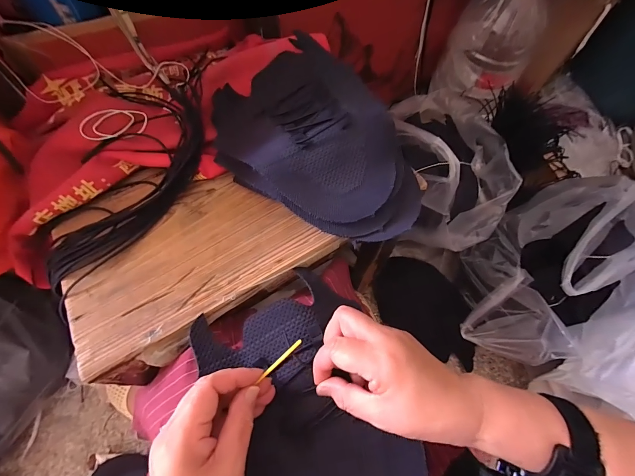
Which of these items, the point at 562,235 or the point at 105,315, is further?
the point at 562,235

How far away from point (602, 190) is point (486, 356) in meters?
0.43

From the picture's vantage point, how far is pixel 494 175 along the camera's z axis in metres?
0.67

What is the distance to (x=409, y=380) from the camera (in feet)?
0.77

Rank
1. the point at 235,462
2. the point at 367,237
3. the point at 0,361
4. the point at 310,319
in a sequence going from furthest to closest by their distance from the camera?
the point at 0,361 > the point at 367,237 > the point at 310,319 > the point at 235,462

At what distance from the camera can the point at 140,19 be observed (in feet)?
1.27

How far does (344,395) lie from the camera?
26.1cm

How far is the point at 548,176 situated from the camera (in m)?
0.76

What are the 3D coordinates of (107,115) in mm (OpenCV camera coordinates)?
(-262, -153, 385)

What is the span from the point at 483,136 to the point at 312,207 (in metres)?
0.51

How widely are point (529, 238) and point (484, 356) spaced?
0.34m

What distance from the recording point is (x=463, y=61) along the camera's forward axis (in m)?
0.84

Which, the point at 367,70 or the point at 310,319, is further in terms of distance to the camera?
the point at 367,70

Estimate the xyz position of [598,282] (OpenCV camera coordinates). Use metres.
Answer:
(0.468, 0.074, 0.514)

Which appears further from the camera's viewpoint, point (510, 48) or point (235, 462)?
point (510, 48)

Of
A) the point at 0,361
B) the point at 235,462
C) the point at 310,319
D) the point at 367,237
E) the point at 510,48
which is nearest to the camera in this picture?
the point at 235,462

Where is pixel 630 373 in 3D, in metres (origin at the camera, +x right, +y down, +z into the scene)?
(0.557, 0.242, 0.548)

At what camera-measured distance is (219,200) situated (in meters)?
0.38

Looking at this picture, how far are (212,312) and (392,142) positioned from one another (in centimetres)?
27.9

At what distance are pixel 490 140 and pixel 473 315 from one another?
35.9 cm

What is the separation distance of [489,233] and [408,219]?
0.32 m

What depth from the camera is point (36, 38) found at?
37.1 cm

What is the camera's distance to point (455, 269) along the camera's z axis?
0.76 m
